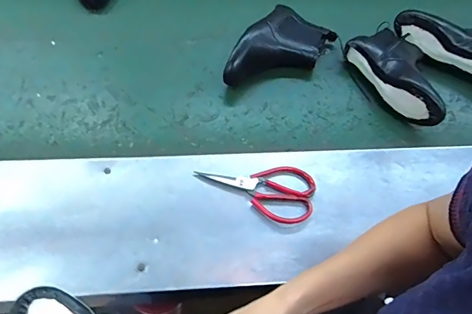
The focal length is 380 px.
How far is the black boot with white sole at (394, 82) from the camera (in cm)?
78.9
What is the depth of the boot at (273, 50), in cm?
80.6
